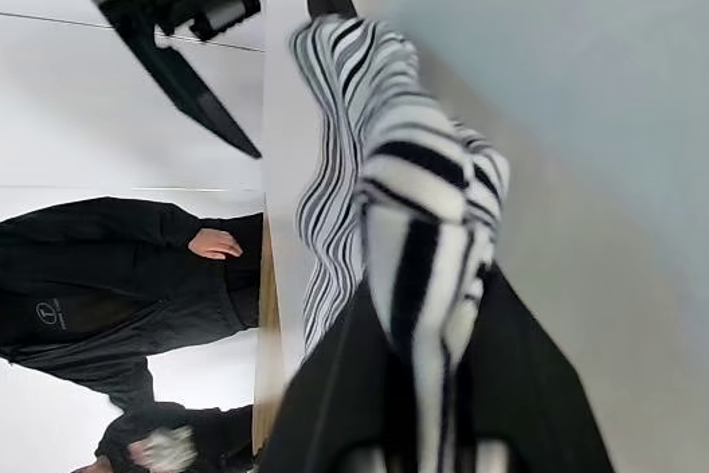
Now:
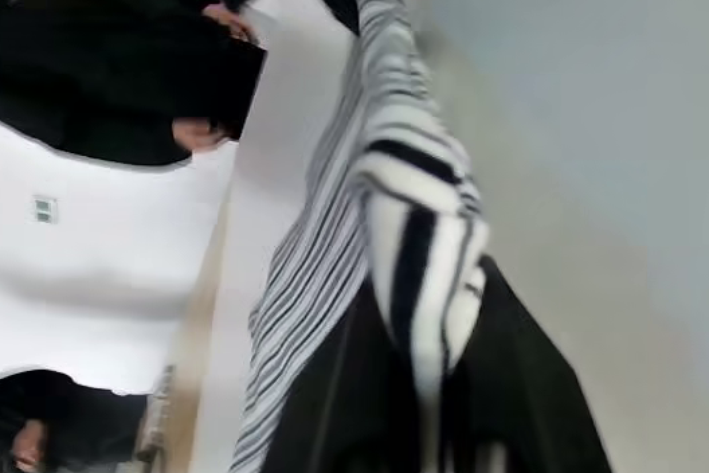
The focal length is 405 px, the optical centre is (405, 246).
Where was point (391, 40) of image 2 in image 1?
moved
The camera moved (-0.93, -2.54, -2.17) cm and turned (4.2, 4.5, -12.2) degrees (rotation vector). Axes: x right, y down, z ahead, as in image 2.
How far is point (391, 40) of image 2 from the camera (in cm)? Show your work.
Match in image 1: it moved, so can't triangulate
Depth by eye ~ 13.1 cm
